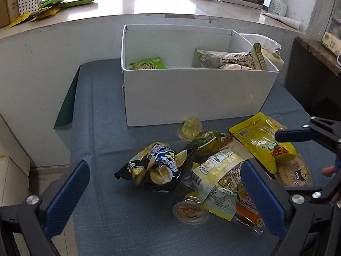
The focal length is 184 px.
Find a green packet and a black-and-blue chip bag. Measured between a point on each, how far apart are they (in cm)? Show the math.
Green packet: pixel (147, 64), depth: about 42.6 cm
Black-and-blue chip bag: pixel (158, 166), depth: about 22.1 cm
Difference across the image: about 17.9 cm
Depth difference = 42.6 - 22.1 = 20.5 cm
Total distance = sqrt(difference across the image^2 + depth difference^2) = sqrt(17.9^2 + 20.5^2) = 27.2 cm
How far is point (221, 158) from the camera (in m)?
0.219
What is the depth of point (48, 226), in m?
0.053
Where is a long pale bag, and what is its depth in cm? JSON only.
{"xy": [229, 59], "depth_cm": 36.2}
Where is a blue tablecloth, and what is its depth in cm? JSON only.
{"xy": [116, 229], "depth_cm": 19.7}
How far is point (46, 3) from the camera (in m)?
0.393
